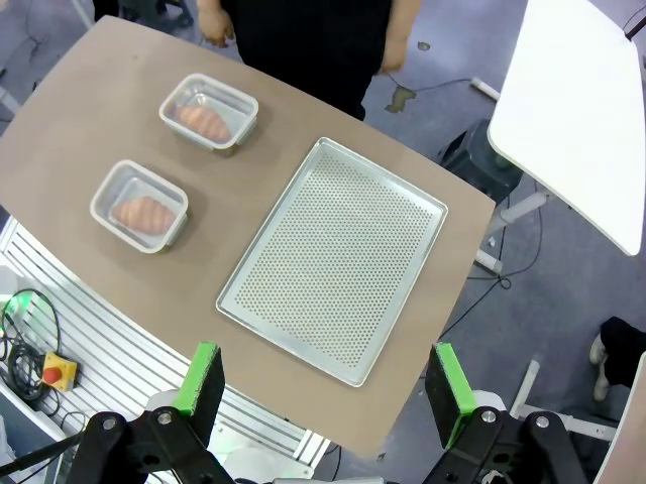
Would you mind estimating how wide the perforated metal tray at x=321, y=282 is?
307 millimeters.
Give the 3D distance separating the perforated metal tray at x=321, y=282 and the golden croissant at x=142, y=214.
368 millimeters.
